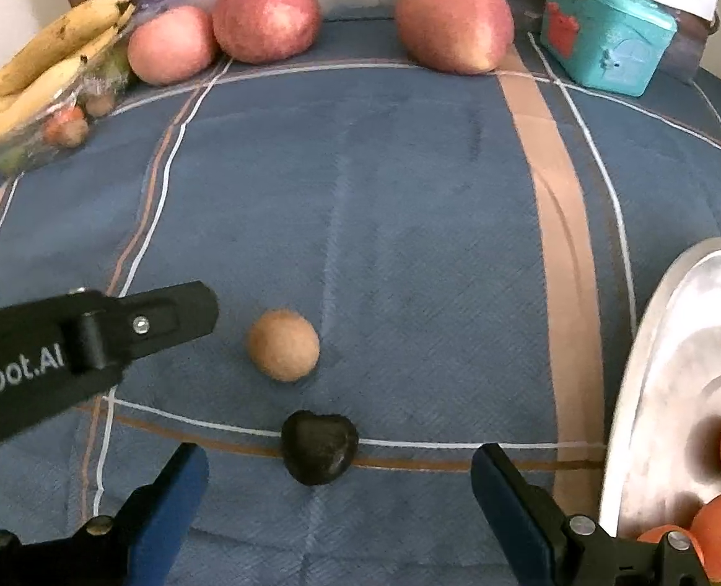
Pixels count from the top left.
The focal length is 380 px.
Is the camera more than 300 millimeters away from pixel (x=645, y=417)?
no
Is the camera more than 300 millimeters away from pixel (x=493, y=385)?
no
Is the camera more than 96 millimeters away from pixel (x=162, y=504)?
no
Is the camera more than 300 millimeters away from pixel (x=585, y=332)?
no
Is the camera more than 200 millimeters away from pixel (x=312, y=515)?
no
